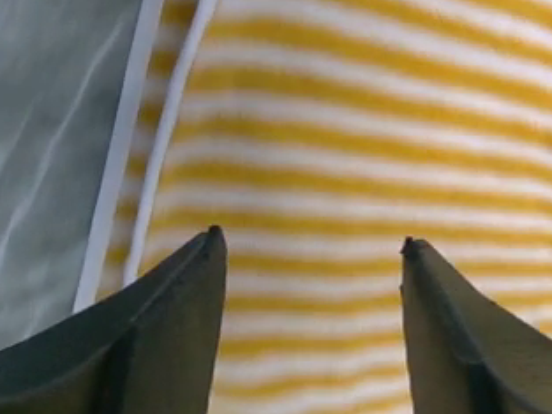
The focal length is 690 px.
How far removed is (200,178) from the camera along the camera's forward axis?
0.226 metres

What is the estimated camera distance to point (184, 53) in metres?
0.212

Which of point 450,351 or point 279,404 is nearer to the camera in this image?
point 450,351

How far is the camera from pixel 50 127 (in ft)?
0.679

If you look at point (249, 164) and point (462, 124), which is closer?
point (249, 164)

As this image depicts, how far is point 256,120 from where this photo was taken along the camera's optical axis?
226 millimetres

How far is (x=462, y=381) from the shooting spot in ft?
0.248

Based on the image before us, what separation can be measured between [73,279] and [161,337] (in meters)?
0.138

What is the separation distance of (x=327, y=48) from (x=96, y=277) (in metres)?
0.106

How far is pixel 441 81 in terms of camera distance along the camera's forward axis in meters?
0.251

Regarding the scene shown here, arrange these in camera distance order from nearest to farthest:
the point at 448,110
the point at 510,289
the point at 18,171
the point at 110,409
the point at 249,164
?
the point at 110,409, the point at 18,171, the point at 249,164, the point at 448,110, the point at 510,289

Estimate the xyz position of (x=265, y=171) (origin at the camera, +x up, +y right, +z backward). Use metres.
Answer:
(0.012, -0.003, -0.234)

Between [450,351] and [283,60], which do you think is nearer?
[450,351]

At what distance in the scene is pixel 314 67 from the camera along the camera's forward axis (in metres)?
0.226

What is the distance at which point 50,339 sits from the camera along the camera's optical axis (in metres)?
0.092

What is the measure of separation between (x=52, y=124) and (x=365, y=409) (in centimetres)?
17.7

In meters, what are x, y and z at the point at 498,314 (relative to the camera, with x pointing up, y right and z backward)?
(-0.016, 0.032, -0.098)

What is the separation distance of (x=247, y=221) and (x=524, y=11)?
0.133 metres

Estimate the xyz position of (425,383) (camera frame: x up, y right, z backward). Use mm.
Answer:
(-27, 23, -105)

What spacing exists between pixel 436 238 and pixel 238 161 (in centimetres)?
9.9

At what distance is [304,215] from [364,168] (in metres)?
0.028

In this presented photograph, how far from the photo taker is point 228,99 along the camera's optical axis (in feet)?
0.722

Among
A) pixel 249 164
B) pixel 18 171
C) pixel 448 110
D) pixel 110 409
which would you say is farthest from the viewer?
pixel 448 110
